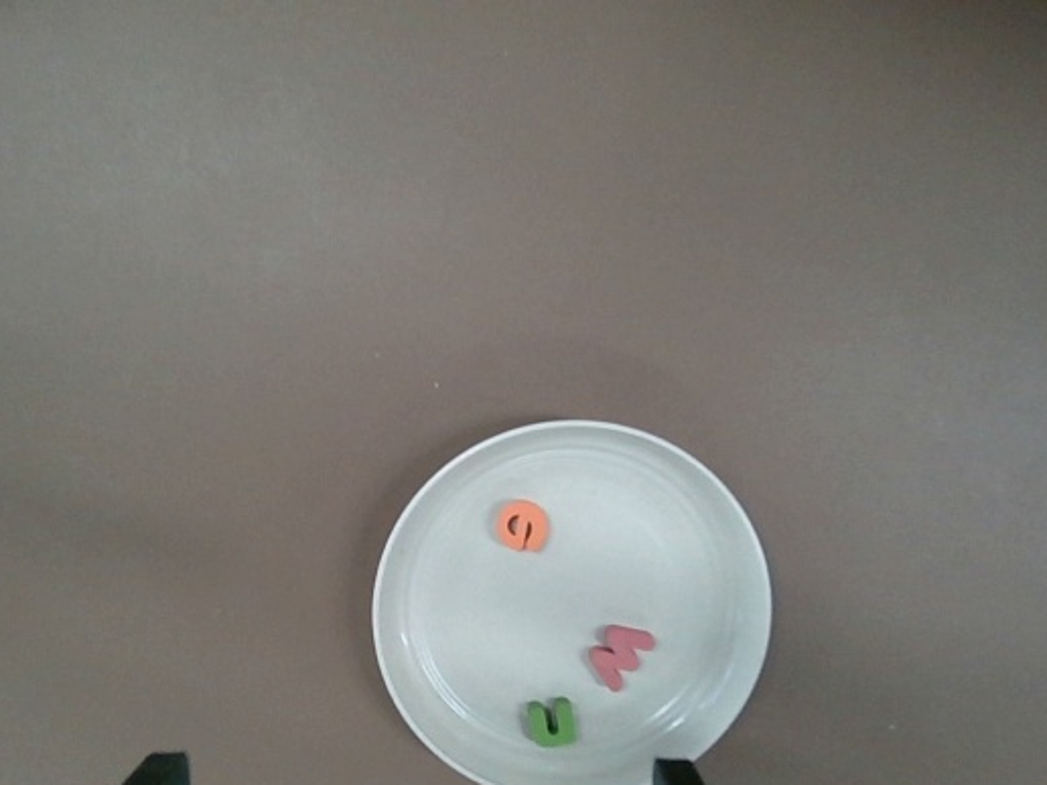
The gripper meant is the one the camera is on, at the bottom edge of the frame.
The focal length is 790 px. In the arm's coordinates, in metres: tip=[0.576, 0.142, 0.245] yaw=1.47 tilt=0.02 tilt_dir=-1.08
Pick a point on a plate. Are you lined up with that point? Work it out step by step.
Plate: pixel (485, 623)
Spot straight below the gripper: (462, 546)
Offset right in the image ≈ 0.011 m
Offset up in the image ≈ -0.042 m
Image right, in the arm's axes = (cos(yaw), sin(yaw)) = (cos(1.47), sin(1.47)) = (0.101, 0.995)
Image up, in the arm's axes = (-sin(yaw), cos(yaw)) = (-0.995, 0.101)
Move = offset right × image right + offset up × image up = 0.011 × (0.101, 0.995) + (-0.042) × (-0.995, 0.101) = (0.043, 0.007) m
Goal = tip + move = (0.576, 0.142) + (0.043, 0.007) = (0.619, 0.149) m
Distance to move = √(0.043² + 0.007²) = 0.044 m
Lined up (within 0.02 m)? 0.044 ≥ 0.02, so no
